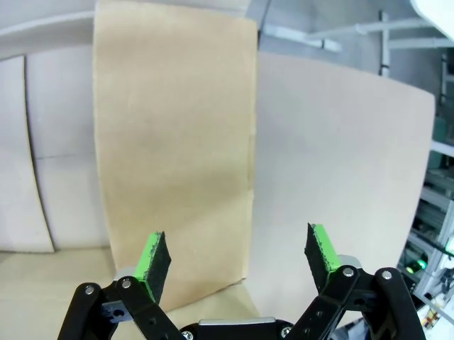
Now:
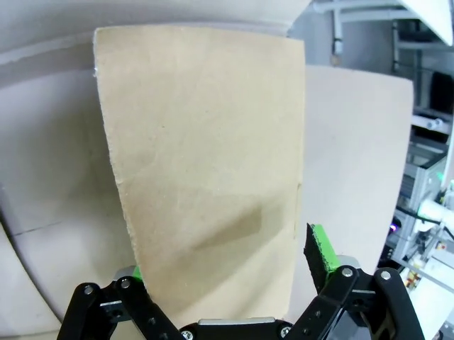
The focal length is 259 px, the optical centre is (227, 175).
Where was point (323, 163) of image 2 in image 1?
[325, 153]
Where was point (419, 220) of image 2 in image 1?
[446, 256]
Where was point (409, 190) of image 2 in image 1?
[440, 224]
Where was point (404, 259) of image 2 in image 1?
[426, 296]
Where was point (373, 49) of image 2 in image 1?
[420, 79]
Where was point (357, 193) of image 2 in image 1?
[364, 194]
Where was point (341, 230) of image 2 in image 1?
[345, 229]
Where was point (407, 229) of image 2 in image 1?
[433, 263]
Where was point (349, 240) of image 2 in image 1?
[354, 244]
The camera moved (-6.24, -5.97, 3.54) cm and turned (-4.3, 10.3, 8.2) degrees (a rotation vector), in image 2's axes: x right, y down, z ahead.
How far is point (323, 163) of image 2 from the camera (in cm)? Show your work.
In image 1: (325, 153)
Lens distortion: too large to triangulate
Depth ~ 33.9 cm
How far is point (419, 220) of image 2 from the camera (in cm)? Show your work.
In image 1: (446, 256)
Lens distortion: too large to triangulate
Depth ~ 115.5 cm
